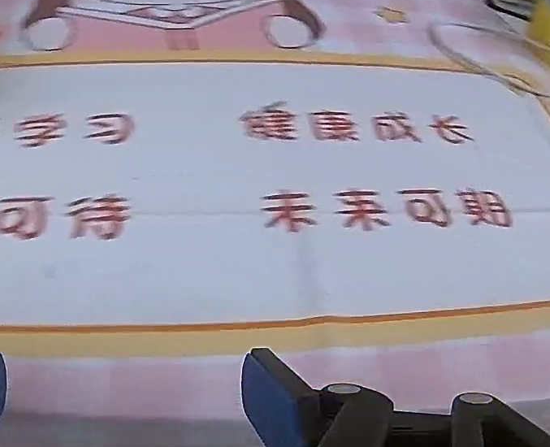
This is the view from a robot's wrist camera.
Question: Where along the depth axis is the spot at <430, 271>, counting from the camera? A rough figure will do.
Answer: roughly 279mm

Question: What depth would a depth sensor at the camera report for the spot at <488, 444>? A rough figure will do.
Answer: roughly 85mm

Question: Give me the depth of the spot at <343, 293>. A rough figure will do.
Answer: roughly 262mm

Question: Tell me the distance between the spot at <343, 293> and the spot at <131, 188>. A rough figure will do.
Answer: roughly 111mm

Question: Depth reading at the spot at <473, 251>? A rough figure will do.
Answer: roughly 292mm

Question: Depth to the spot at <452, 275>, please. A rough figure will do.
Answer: roughly 279mm

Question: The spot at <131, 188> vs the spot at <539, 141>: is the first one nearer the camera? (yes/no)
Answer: yes

